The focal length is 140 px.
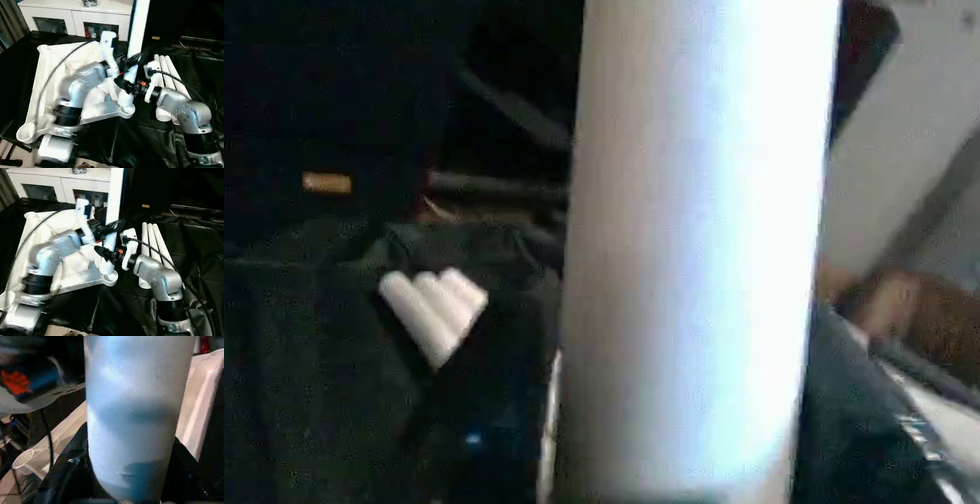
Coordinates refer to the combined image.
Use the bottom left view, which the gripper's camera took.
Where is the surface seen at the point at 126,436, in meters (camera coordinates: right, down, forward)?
(0.006, 0.006, 0.057)

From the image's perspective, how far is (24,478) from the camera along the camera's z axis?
1.055 ft

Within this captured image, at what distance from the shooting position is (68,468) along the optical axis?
6.3 centimetres

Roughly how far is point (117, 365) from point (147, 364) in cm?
1.0

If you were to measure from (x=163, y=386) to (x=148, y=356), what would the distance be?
1.2 cm

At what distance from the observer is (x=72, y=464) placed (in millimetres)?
65

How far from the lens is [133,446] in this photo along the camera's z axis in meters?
0.058

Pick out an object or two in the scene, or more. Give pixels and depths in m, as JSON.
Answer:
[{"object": "leg", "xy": [136, 416], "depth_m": 0.054}]

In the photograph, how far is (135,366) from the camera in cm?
4.7

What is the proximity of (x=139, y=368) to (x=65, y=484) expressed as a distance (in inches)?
2.18

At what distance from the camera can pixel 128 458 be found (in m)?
0.061

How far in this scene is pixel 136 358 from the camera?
46 mm

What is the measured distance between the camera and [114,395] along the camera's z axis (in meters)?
0.053

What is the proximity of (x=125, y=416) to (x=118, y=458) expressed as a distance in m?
0.020

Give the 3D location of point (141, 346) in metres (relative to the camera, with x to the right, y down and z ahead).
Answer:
(0.010, -0.024, 0.044)
